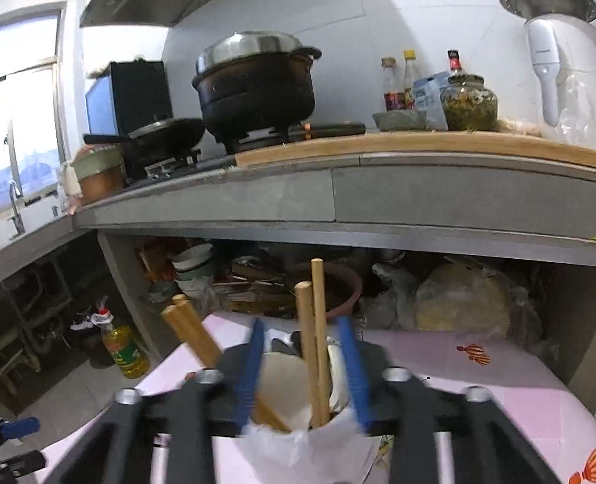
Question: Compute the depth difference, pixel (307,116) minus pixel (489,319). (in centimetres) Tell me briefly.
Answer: 24cm more distance.

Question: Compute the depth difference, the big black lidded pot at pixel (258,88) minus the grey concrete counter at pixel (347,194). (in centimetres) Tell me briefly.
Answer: 22cm more distance.

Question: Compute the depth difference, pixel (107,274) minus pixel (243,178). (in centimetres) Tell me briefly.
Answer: 99cm more distance.

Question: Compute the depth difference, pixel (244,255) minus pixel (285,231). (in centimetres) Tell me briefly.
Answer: 54cm more distance.

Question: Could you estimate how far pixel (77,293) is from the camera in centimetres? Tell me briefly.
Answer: Maybe 112cm.

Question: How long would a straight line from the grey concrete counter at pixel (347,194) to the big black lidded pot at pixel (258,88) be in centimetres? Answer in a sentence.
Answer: I'd say 36cm.

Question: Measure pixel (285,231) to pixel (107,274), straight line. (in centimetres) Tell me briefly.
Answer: roughly 147cm

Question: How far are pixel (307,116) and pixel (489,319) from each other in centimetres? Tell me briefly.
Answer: Straight line: 56cm.

